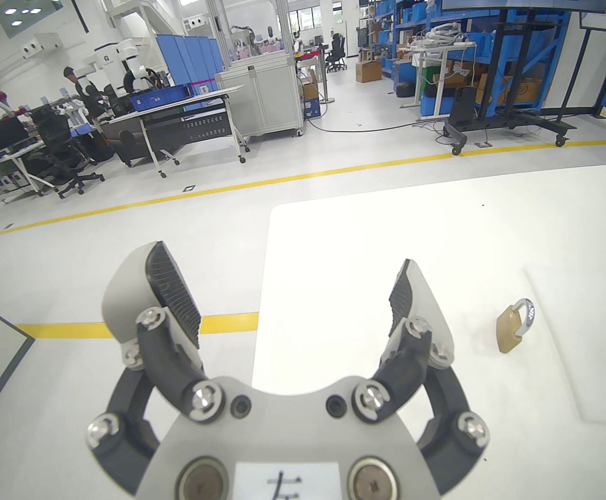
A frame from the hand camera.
**Question:** Compute the depth of the floor located at 218,265 in camera coordinates.
**Answer:** 1.49 meters

**Question:** Tell me how far into the scene point 164,140 sits, measured from the camera.
**Answer:** 2.69 meters

**Question:** Point 235,4 vs point 96,295, which is nearer the lens?
**Answer:** Point 96,295

**Question:** Less than 1 meter between the lens and point 199,116? (Y/N)
**Answer:** N

**Question:** Point 377,88 closer than point 520,95? (Y/N)
**Answer:** N

**Question:** What distance separates point 242,44 from the camera?
**Answer:** 2.71 meters

**Question:** Straight-line distance, the floor located at 218,265 to point 235,4?
**Answer:** 3.39 meters

